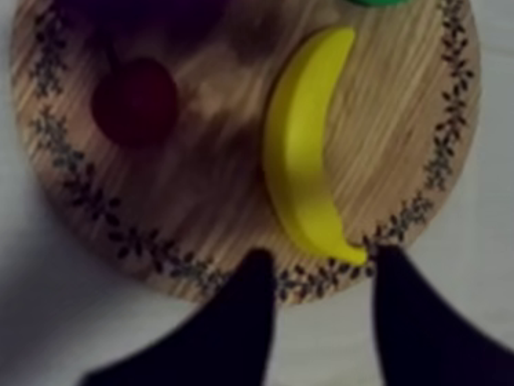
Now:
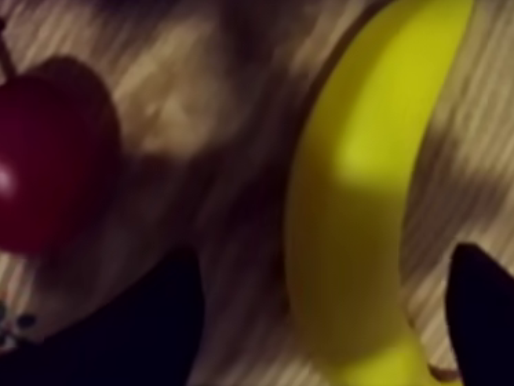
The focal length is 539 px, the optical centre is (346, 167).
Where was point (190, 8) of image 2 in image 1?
[215, 36]
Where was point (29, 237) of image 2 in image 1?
[147, 131]
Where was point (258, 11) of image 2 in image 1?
[248, 40]
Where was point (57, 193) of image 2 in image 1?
[164, 110]
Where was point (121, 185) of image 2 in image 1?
[176, 126]
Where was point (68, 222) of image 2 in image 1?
[165, 127]
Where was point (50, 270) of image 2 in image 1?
[131, 172]
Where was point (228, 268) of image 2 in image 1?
[229, 174]
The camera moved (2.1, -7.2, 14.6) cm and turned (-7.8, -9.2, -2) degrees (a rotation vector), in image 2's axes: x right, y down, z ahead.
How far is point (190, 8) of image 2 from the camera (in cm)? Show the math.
In image 1: (215, 36)
Lens distortion: too large to triangulate
Depth ~ 14.8 cm
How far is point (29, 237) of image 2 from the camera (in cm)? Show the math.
In image 1: (147, 131)
Lens distortion: too large to triangulate
Depth ~ 11.1 cm
